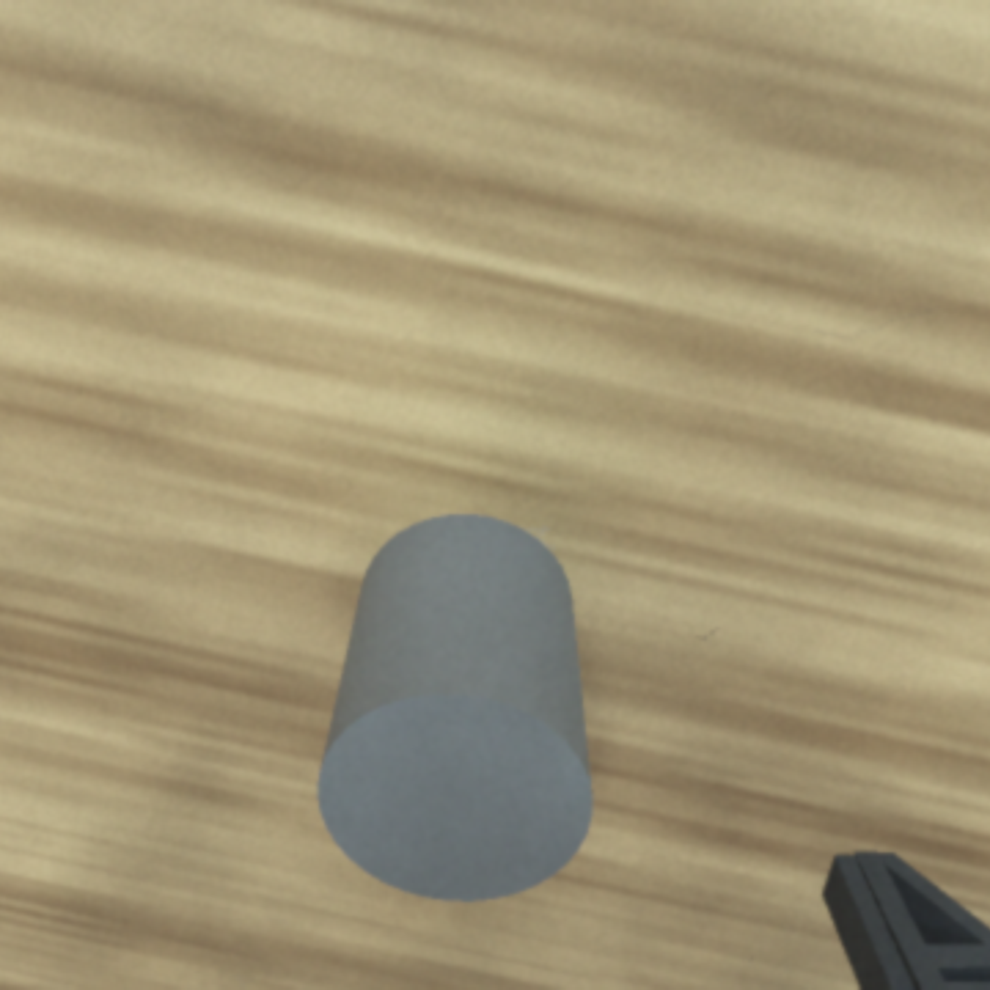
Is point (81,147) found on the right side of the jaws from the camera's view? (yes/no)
no

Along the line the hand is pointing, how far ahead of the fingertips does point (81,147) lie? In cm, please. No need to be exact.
7 centimeters

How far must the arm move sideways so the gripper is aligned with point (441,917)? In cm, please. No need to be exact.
right: 1 centimeter

